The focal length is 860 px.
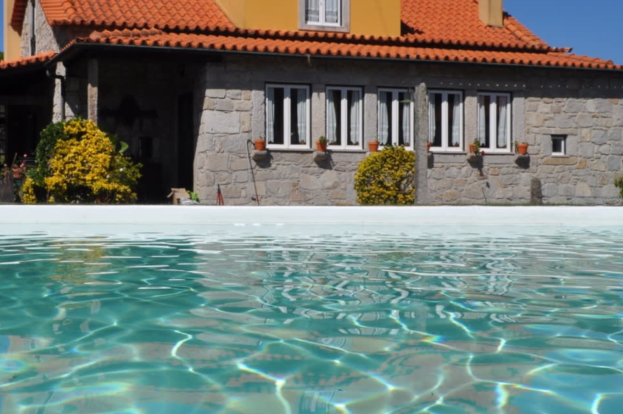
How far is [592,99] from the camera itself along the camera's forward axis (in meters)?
21.9

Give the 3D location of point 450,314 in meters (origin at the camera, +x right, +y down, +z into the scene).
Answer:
(0.90, 0.71, 5.83)

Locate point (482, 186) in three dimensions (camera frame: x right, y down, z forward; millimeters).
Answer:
(3908, -472, 20601)

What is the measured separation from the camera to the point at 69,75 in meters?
18.1

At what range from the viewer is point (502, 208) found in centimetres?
1523

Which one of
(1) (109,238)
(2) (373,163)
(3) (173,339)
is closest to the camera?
(3) (173,339)

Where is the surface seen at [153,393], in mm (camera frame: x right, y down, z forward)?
(-690, 816, 3690)

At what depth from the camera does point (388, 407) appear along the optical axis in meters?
3.60

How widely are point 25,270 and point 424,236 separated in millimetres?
6382

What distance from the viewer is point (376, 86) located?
19573mm

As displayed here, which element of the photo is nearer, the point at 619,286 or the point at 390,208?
the point at 619,286

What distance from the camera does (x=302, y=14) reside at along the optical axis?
67.2 feet

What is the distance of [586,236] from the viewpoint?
13.0m

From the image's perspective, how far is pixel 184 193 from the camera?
1709 centimetres

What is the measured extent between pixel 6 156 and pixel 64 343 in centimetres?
1731

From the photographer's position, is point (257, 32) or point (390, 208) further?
point (257, 32)

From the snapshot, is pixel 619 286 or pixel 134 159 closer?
pixel 619 286

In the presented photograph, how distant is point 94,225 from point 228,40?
279 inches

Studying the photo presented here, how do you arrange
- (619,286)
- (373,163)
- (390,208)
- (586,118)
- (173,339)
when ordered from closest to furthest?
(173,339) → (619,286) → (390,208) → (373,163) → (586,118)

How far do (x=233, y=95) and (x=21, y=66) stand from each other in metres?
4.66

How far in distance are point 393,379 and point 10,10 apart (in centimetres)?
2303

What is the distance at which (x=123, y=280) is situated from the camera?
7200mm

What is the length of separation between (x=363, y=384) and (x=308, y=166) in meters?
14.9
